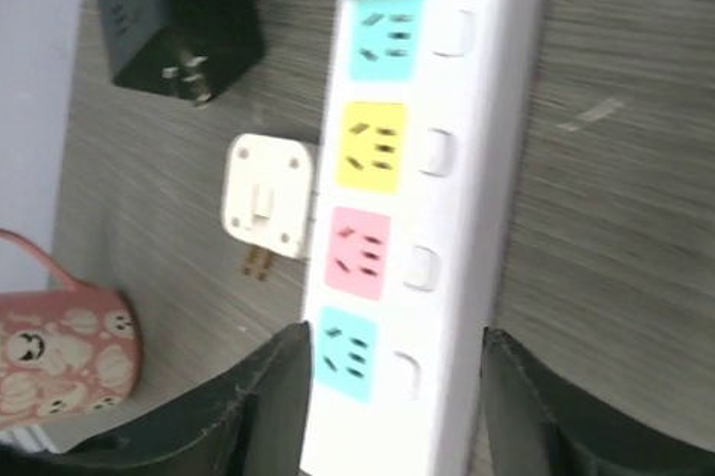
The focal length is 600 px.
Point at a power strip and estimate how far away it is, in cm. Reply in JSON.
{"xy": [431, 64], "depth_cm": 21.2}
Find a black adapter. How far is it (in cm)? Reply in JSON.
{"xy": [178, 11], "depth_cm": 27.7}
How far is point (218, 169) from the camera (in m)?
0.346
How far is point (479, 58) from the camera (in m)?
0.199
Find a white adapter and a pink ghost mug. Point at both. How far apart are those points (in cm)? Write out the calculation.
White adapter: at (270, 174), depth: about 29.1 cm
Pink ghost mug: at (19, 359), depth: about 34.7 cm
Difference in the image plane: about 18.9 cm
Depth difference = 34.7 - 29.1 = 5.6 cm
Straight-line distance = sqrt(difference in the image plane^2 + depth difference^2) = sqrt(18.9^2 + 5.6^2) = 19.7 cm
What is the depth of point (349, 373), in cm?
24.2
